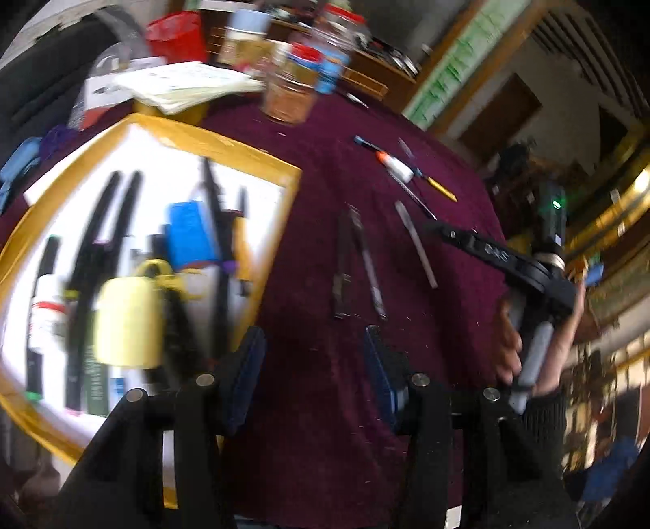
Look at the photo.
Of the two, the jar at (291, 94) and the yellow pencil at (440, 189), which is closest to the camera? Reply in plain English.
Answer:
Of the two, the jar at (291, 94) and the yellow pencil at (440, 189), the one nearest the camera is the jar.
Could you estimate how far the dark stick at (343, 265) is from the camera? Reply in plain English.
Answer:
The dark stick at (343, 265) is at a depth of 0.260 m.
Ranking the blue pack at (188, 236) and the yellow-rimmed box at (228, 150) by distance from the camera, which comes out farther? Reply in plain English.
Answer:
Of the blue pack at (188, 236) and the yellow-rimmed box at (228, 150), the one with the larger depth is the yellow-rimmed box.
